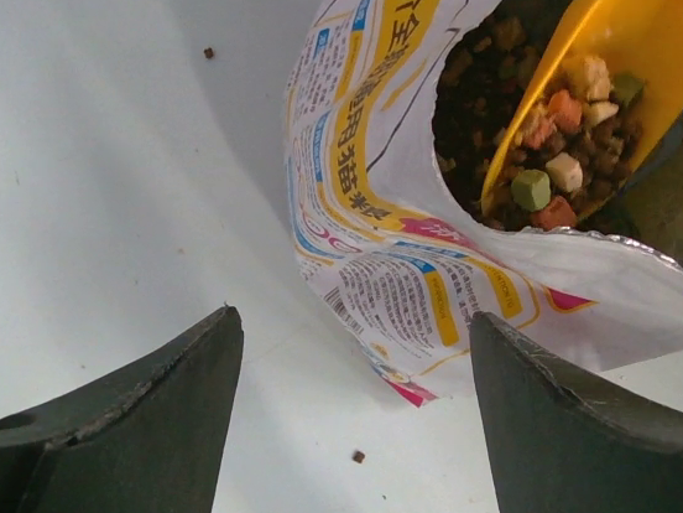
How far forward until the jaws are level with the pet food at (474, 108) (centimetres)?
21.7 cm.
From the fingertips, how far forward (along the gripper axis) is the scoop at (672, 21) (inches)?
4.8 in.
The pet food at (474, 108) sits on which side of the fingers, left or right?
Right.
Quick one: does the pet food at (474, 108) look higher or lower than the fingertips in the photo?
Higher.
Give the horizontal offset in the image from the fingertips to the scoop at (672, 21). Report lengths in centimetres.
12.7 cm right.
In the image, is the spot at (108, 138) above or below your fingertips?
Above.
